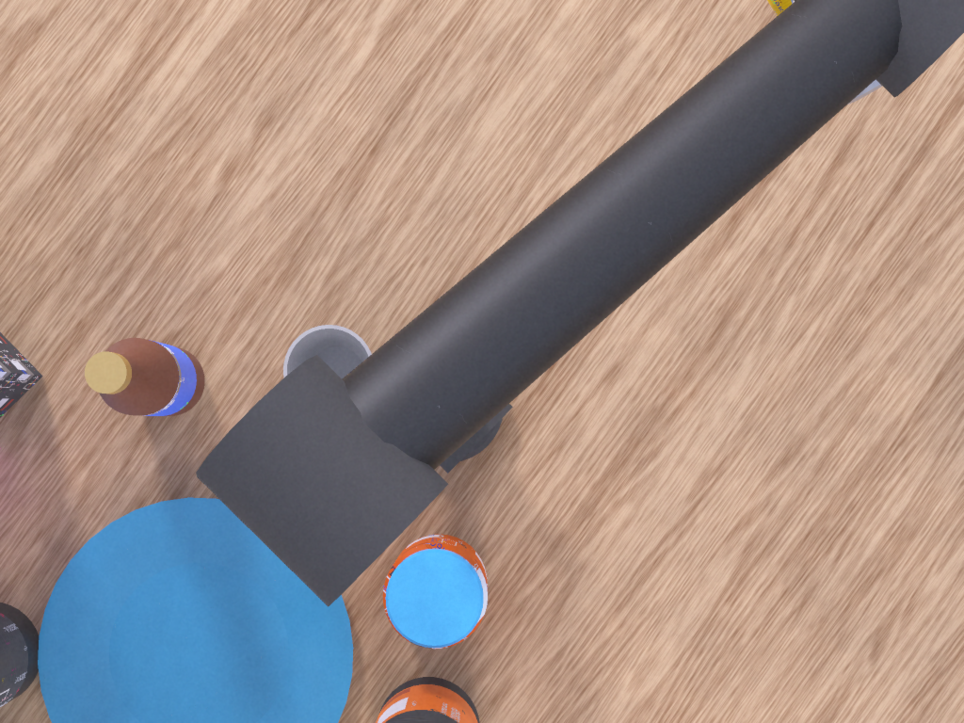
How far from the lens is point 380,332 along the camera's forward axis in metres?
1.35

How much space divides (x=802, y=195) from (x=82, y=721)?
759mm

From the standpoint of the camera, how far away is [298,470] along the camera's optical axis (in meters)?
0.63

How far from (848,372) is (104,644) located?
67.7 cm

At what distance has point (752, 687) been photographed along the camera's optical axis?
4.403ft

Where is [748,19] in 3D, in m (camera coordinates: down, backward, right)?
(-0.296, -1.365, 0.231)

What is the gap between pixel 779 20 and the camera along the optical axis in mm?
764

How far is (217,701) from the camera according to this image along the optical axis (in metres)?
1.34

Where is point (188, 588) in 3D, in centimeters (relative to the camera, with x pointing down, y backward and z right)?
(19.4, -134.2, -25.0)

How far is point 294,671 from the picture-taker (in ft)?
4.39

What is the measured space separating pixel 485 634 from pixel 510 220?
1.166 ft

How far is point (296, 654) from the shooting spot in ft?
4.39

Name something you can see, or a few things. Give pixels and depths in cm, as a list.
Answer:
- bottle (146, 377): 117.9 cm
- plate (189, 627): 134.0 cm

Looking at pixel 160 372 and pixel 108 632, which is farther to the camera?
pixel 108 632

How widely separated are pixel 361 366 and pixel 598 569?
2.339 ft

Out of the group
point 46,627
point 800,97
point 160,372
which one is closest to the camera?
point 800,97

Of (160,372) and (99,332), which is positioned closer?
(160,372)

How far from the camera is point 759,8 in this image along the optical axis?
1.36m
